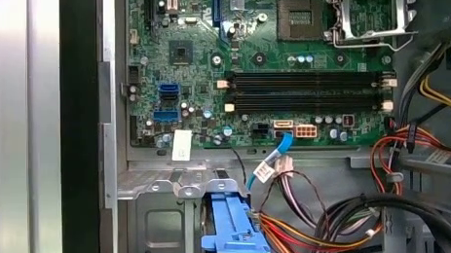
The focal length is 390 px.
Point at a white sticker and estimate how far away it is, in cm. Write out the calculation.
Location: (183, 136)
Edge pixels: (181, 159), (183, 130)
Apparent span = √((183 − 181)² + (159 − 130)²) = 29 px
Actual span ≈ 2.3 cm
Depth = focal length × actual span / apparent span = 390 × 2.3 / 29 = 30.9 cm
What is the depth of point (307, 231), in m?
0.353
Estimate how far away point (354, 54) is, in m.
0.355
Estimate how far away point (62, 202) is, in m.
0.193
